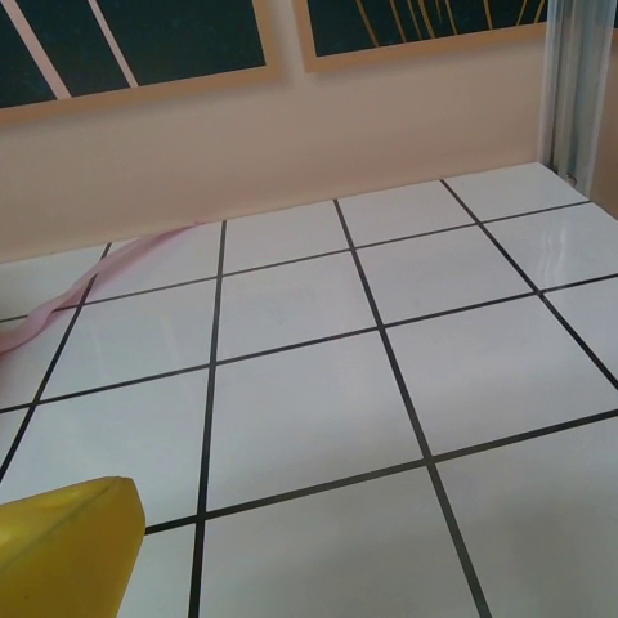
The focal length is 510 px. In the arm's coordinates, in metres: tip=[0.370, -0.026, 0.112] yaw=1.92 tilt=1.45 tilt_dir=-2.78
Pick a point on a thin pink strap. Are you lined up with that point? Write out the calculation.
Thin pink strap: at (125, 254)
Where the gripper would land, going straight down: below the picture
Gap right in the picture ~ -0.223 m
Gap up in the picture ~ 0.318 m
Picture right, in the arm's axes = (cos(yaw), sin(yaw)) = (cos(1.92), sin(1.92)) = (-0.342, 0.940)
Picture up, in the arm's axes = (-sin(yaw), cos(yaw)) = (-0.940, -0.342)
Move = gap right * picture right + gap up * picture up = -0.223 * (-0.342, 0.940) + 0.318 * (-0.940, -0.342) = (-0.223, -0.318) m
Target = tip + move = (0.370, -0.026) + (-0.223, -0.318) = (0.147, -0.344) m
Length of the move = sqrt((-0.223)**2 + (-0.318)**2) = 0.388 m
Lined up (within 0.02 m)? 0.388 >= 0.02, so no
